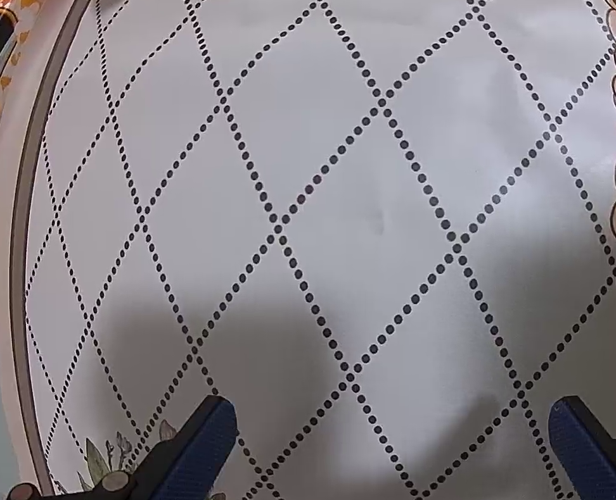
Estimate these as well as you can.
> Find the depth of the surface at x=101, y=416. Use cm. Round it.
The distance from the camera to the surface at x=101, y=416 is 22 cm.
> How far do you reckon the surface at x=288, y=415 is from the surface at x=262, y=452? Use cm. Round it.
Between the surface at x=288, y=415 and the surface at x=262, y=452, the distance is 3 cm.
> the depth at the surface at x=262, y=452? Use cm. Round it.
The range from the camera to the surface at x=262, y=452 is 19 cm.
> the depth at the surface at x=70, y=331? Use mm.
From where the picture was taken, the surface at x=70, y=331 is about 227 mm away.
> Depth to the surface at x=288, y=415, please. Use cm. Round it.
The distance from the camera to the surface at x=288, y=415 is 19 cm.
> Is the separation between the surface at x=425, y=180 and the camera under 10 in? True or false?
True
